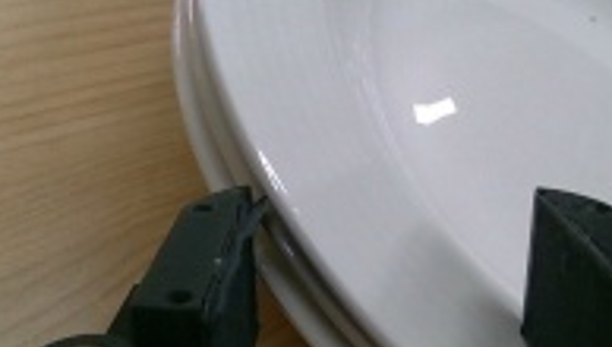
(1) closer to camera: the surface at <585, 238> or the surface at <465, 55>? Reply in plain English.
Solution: The surface at <585, 238> is nearer the lens.
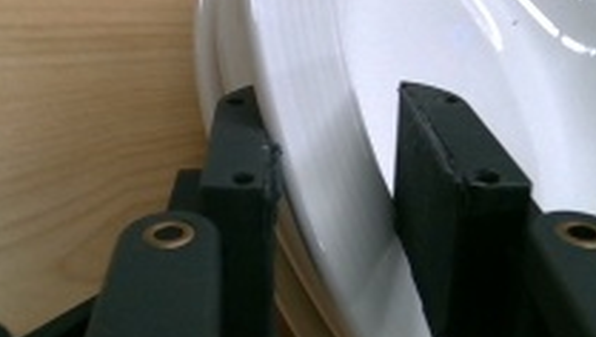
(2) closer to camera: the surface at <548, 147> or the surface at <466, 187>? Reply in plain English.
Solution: The surface at <466, 187> is nearer the lens.
